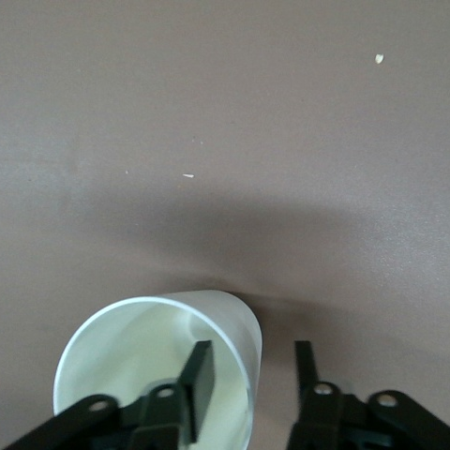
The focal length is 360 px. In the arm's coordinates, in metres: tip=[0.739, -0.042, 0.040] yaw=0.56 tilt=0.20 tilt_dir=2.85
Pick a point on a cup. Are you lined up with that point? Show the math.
Cup: at (136, 344)
Where the gripper would land: (253, 358)
Error right in the image ≈ -0.061 m
Error up in the image ≈ 0.001 m
Image right, in the arm's axes = (cos(yaw), sin(yaw)) = (cos(0.56), sin(0.56)) = (0.847, 0.531)
Image up, in the arm's axes = (-sin(yaw), cos(yaw)) = (-0.531, 0.847)
Move = error right × image right + error up × image up = -0.061 × (0.847, 0.531) + 0.001 × (-0.531, 0.847) = (-0.052, -0.032) m
Target = tip + move = (0.739, -0.042) + (-0.052, -0.032) = (0.687, -0.074) m
Length of the move = √((-0.052)² + (-0.032)²) = 0.061 m
Lined up (within 0.02 m)? 0.061 ≥ 0.02, so no
